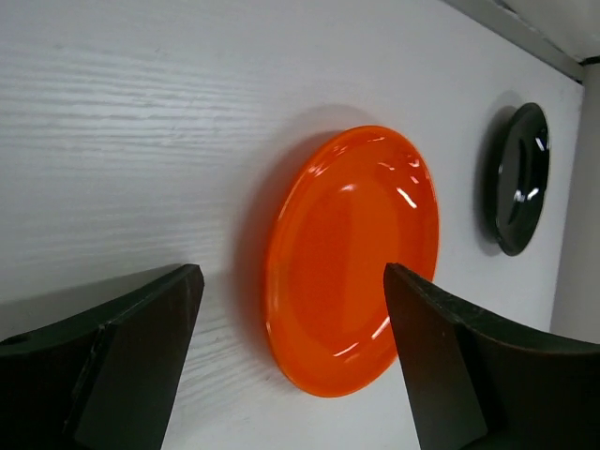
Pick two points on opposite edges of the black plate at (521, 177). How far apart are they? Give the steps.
Physical span ≈ 14.6 cm
Edges: (513, 255), (530, 102)
Span in pixels = √((530 - 513)² + (255 - 102)²) = 154 px
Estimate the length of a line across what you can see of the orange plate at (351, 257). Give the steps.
Physical span ≈ 14.5 cm
Edges: (291, 382), (405, 138)
Span in pixels = √((405 - 291)² + (382 - 138)²) = 269 px
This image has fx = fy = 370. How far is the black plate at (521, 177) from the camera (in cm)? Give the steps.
Depth = focal length · physical span / span in pixels = 370 · 14.6 / 154 = 35.1 cm
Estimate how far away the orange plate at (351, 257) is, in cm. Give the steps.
Depth = focal length · physical span / span in pixels = 370 · 14.5 / 269 = 19.9 cm
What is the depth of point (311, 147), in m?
0.18
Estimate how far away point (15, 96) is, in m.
0.11
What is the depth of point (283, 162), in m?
0.17
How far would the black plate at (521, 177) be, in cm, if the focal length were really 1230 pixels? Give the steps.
Depth = focal length · physical span / span in pixels = 1230 · 14.6 / 154 = 116.6 cm
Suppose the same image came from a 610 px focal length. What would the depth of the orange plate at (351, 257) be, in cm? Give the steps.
Depth = focal length · physical span / span in pixels = 610 · 14.5 / 269 = 32.9 cm
